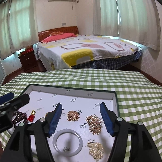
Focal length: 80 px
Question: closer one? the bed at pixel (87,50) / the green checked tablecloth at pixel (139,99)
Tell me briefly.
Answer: The green checked tablecloth is nearer.

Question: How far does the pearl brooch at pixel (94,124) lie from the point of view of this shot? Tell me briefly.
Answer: That's 6.2 inches.

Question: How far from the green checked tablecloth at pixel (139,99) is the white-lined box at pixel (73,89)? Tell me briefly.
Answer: Straight line: 9.5 inches.

